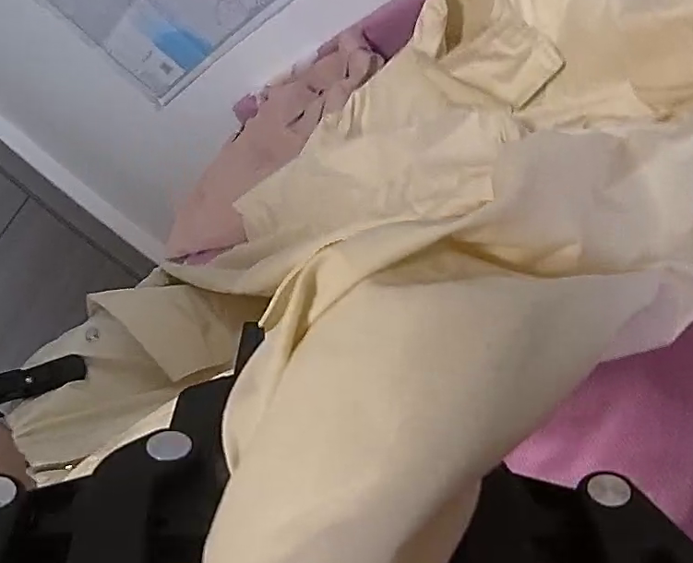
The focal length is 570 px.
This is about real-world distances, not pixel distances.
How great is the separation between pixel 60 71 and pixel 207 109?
0.396 m

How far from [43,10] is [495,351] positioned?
1106 millimetres

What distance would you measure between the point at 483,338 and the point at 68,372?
33.3 cm

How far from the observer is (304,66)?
2.370ft

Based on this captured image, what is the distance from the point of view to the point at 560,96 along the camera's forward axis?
343 mm

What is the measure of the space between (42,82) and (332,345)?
1.337 m

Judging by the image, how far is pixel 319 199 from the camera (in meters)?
0.438

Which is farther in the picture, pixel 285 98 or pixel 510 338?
pixel 285 98

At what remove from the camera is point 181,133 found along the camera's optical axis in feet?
3.504

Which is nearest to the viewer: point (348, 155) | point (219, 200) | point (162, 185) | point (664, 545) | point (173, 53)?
point (664, 545)

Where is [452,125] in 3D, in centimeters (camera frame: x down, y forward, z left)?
(-9.6, 34.4, -6.7)

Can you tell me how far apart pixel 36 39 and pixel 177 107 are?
0.361 metres

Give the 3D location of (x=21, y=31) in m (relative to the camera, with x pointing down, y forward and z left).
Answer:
(-0.502, 0.961, 0.671)

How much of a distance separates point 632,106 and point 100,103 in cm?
111.6

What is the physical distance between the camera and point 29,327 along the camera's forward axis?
4.847 ft

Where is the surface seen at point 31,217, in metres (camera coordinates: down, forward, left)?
(-0.166, 1.482, 0.914)

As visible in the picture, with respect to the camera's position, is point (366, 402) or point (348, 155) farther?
point (348, 155)

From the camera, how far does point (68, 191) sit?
1543mm

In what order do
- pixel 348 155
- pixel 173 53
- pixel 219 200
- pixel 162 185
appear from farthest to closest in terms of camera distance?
pixel 162 185 > pixel 173 53 > pixel 219 200 > pixel 348 155

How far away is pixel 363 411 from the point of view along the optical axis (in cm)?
6.9

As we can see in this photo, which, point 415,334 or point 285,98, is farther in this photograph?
point 285,98

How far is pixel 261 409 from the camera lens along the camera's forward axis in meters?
0.079

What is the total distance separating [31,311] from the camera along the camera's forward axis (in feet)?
4.866
